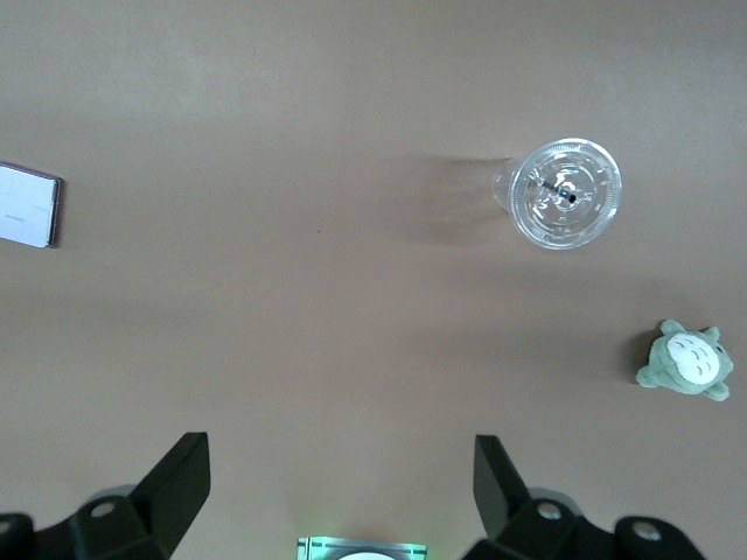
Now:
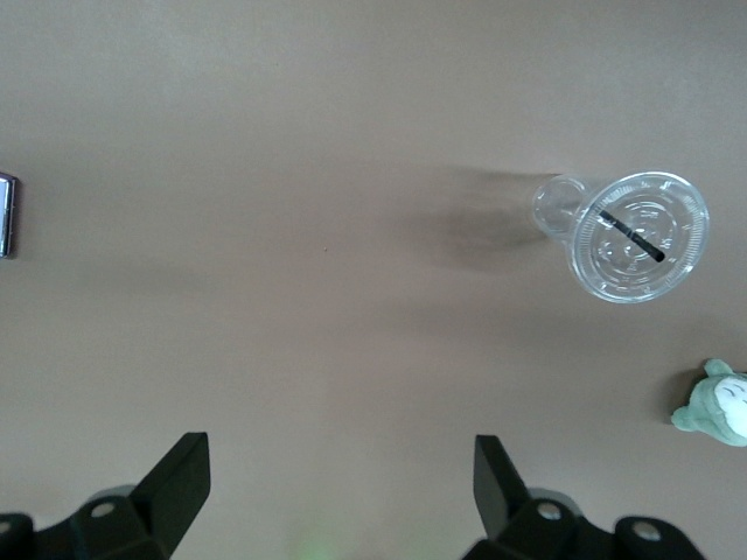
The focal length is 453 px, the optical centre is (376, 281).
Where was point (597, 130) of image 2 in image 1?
[542, 120]
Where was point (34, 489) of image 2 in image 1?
[67, 460]
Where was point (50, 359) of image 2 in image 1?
[84, 337]
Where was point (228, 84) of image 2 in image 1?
[234, 95]
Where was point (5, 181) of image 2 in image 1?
[52, 181]
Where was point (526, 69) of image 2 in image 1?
[478, 72]
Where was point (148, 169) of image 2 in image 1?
[169, 167]
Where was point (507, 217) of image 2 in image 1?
[471, 197]
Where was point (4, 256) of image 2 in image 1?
[49, 244]
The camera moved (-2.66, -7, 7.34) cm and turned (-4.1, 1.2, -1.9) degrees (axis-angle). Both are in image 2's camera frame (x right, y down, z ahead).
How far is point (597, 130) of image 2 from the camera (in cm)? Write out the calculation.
Match in image 1: (542, 120)
Lens distortion: small
With the camera's turn undone = (542, 120) rotated by (4.1, -1.2, 1.9) degrees = (542, 90)
Parallax in x = 542 - 597 = -55 px
Pixels from centre = 542 - 376 = 166 px
Depth = (focal length * move right - pixels from centre * move ahead) / parallax = (453 * (-2.66) - 166 * 7.34) / (-55) = (-1204.98 - 1218.44) / (-55) = -2423.42 / (-55) = 44.1 cm
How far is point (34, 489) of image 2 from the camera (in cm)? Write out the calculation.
Match in image 1: (67, 460)
Lens distortion: small
With the camera's turn undone = (67, 460) rotated by (4.1, -1.2, 1.9) degrees = (56, 416)
Parallax in y = 416 - 489 = -73 px
Pixels from centre = 416 - 281 = 135 px
Depth = (focal length * move down - pixels from centre * move ahead) / parallax = (453 * (-7) - 135 * 7.34) / (-73) = (-3171 - 990.9) / (-73) = -4161.9 / (-73) = 57.0 cm
